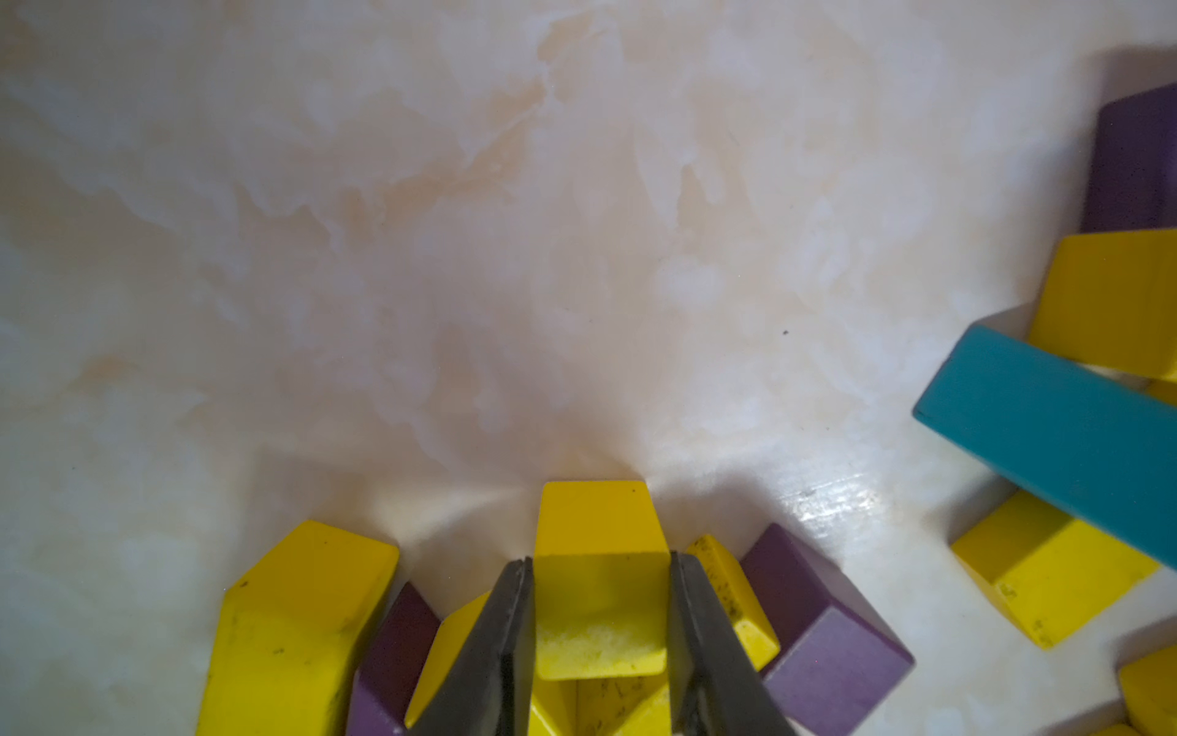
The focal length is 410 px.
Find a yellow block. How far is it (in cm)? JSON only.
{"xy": [300, 606], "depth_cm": 9.3}
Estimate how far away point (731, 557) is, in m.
0.12
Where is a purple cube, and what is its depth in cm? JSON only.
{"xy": [382, 688], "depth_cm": 9.8}
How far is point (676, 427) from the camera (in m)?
0.12
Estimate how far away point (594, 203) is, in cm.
10.3
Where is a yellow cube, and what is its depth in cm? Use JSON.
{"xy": [1052, 571], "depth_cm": 11.0}
